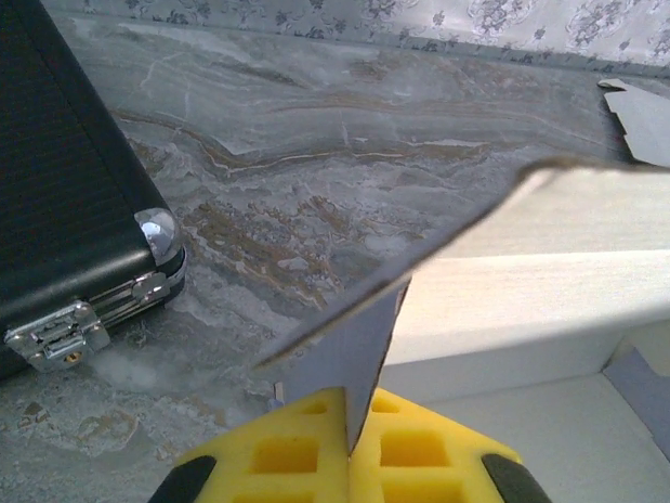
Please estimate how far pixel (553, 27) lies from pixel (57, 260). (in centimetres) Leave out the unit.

47.4

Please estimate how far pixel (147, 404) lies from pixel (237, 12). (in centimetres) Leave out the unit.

31.1

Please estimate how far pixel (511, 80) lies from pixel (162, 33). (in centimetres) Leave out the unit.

30.0

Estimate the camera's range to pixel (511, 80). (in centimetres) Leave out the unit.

38.8

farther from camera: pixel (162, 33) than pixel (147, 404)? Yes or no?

Yes.

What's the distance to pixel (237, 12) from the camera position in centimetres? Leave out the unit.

34.8

